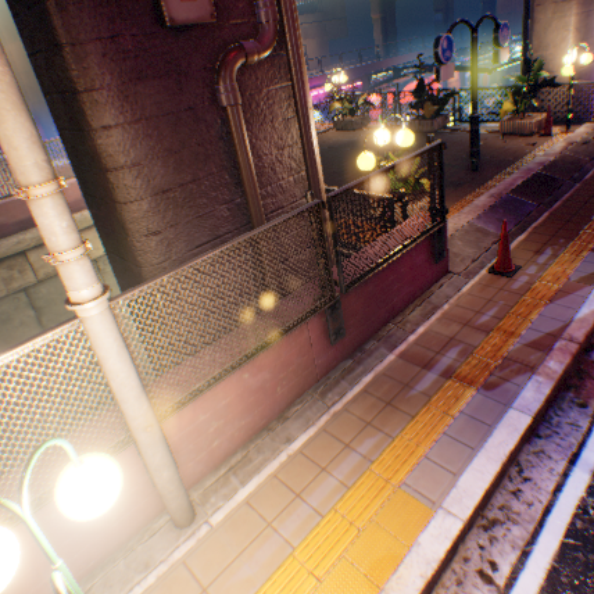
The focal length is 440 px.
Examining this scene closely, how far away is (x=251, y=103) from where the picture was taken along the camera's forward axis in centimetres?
543

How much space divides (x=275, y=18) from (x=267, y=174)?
1881 mm

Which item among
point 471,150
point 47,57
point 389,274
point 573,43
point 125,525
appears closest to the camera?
point 125,525

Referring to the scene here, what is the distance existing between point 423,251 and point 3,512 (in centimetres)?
535

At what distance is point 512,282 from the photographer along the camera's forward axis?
6.53 m

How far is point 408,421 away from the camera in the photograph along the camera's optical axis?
4747mm

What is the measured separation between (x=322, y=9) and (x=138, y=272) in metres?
64.2

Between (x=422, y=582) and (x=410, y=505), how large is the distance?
59 centimetres

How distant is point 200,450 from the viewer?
447cm

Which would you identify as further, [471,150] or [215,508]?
[471,150]

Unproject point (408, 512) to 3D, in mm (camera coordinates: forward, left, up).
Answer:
(3937, -955, -1799)

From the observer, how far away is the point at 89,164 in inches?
195

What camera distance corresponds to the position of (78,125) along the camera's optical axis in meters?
4.66

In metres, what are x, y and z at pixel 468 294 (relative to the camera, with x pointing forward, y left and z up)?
(6.47, -2.53, 0.06)

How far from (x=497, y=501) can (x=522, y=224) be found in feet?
18.4

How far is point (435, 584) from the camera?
363cm

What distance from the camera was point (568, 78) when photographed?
41.5ft

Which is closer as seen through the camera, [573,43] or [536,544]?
[536,544]

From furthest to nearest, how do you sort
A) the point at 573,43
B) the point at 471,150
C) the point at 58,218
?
the point at 573,43 → the point at 471,150 → the point at 58,218

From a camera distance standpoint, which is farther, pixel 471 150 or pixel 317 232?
pixel 471 150

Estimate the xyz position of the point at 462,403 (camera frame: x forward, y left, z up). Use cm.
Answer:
(480, -177, -110)

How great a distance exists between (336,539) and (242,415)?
1.45m

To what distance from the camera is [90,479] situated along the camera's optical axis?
6.89 feet
